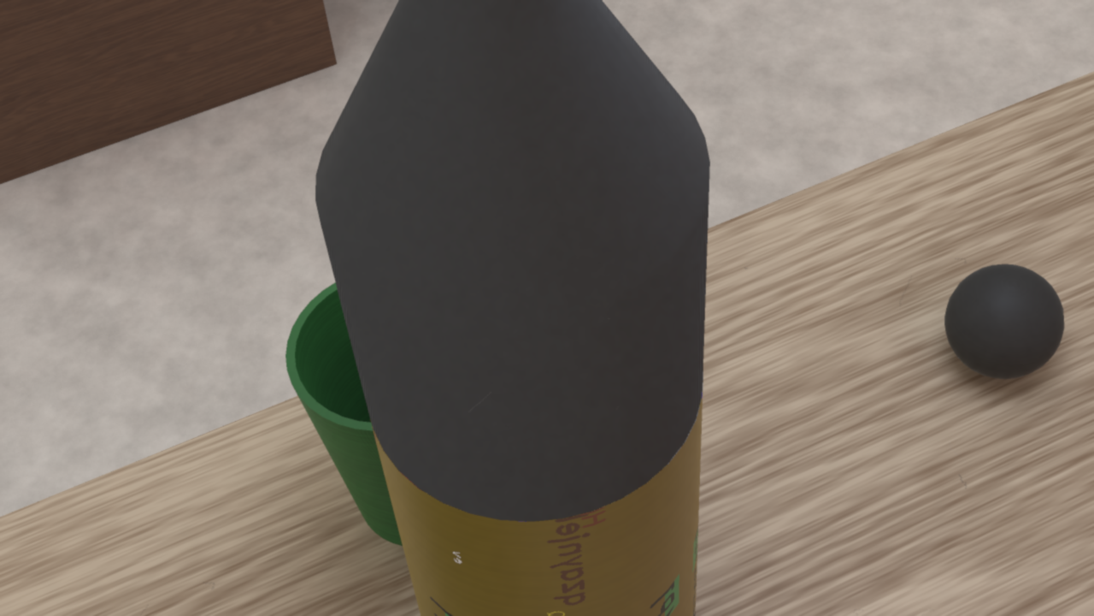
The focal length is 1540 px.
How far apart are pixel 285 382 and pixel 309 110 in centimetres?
45.1

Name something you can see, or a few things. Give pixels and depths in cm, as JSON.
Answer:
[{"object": "ball", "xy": [1004, 321], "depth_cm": 55.1}]

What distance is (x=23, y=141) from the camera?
196.2cm

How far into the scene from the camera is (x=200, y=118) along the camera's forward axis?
2054 millimetres

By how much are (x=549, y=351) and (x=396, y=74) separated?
0.216 ft

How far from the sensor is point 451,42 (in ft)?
0.96

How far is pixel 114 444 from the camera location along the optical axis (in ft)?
5.66

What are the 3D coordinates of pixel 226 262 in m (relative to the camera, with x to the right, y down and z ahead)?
(-0.393, -0.056, 1.888)

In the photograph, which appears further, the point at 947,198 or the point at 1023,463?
the point at 947,198

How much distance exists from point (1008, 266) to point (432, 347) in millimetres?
308

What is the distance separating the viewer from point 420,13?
297mm

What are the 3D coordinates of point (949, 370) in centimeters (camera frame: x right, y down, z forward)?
(15.4, 2.4, 58.6)

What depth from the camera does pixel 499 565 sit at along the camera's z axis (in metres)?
0.39

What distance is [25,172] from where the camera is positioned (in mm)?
1997

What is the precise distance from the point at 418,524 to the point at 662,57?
5.678 ft

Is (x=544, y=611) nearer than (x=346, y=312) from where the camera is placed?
No

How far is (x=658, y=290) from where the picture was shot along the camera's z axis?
0.33 metres

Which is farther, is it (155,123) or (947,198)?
(155,123)
